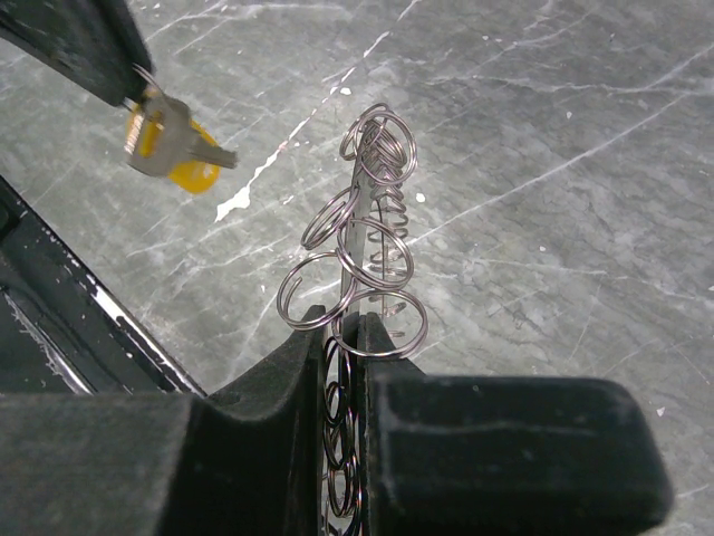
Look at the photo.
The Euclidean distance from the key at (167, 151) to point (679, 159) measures 35.0 centimeters.
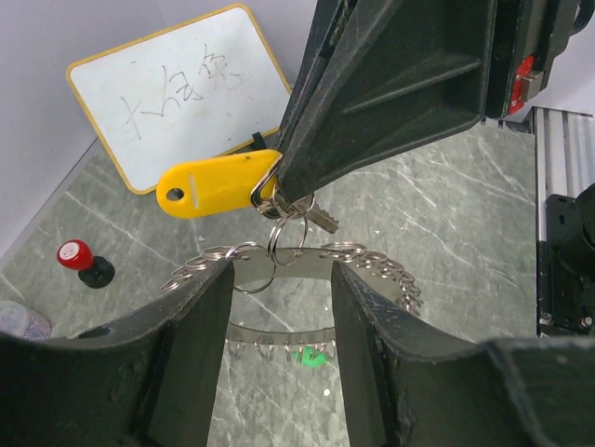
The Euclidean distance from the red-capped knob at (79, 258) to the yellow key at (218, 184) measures 39.6 centimeters.
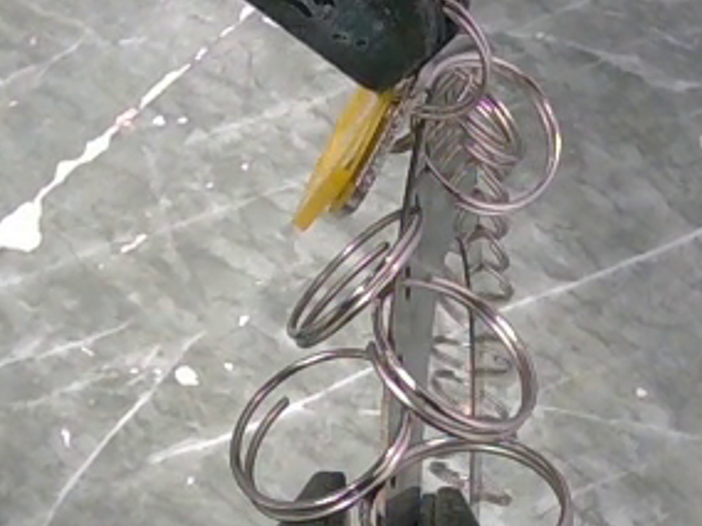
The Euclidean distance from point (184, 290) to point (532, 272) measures 13.2 centimeters.
